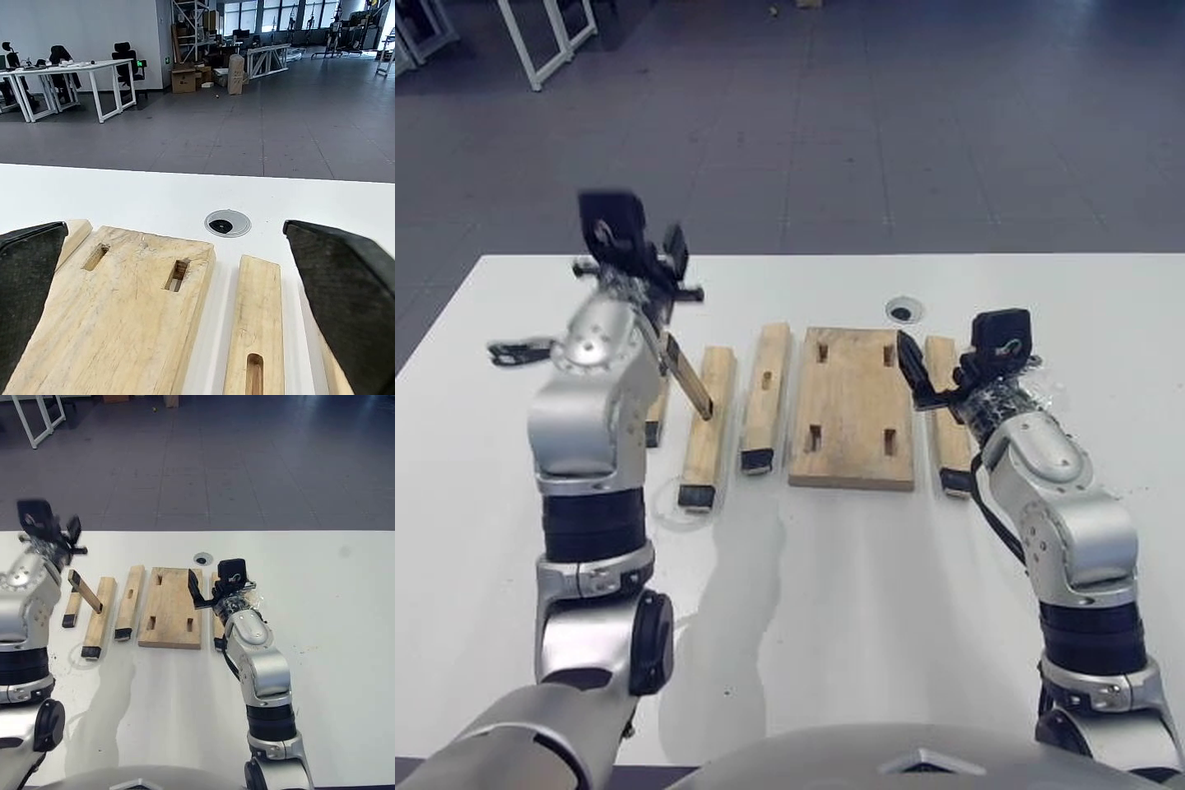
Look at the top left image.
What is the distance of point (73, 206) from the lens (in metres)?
0.372

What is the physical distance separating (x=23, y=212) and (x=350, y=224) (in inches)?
17.94

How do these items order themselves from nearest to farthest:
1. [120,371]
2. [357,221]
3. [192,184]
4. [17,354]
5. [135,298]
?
1. [17,354]
2. [120,371]
3. [135,298]
4. [357,221]
5. [192,184]

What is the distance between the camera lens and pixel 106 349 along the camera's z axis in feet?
0.543

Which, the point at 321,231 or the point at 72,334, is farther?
the point at 72,334

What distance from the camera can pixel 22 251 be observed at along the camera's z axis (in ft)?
0.219

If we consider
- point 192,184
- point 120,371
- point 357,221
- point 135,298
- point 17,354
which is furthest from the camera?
point 192,184

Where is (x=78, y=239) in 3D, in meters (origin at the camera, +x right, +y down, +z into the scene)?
(-0.142, 0.050, 0.286)

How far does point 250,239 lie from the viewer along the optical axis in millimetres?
298

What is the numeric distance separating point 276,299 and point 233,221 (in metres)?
0.137

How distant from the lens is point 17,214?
360 mm

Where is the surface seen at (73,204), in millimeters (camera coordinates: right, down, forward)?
(-196, 11, 379)

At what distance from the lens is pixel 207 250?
0.250 metres

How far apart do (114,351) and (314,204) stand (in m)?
0.307

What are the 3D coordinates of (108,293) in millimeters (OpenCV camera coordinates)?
(-77, 83, 205)

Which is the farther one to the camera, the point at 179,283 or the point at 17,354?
the point at 179,283

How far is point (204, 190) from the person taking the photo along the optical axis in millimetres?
400

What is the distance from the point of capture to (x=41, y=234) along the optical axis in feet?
0.252

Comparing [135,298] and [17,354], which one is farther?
[135,298]

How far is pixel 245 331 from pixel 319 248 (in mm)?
132

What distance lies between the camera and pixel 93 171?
1.564ft

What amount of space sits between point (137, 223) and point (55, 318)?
0.162m
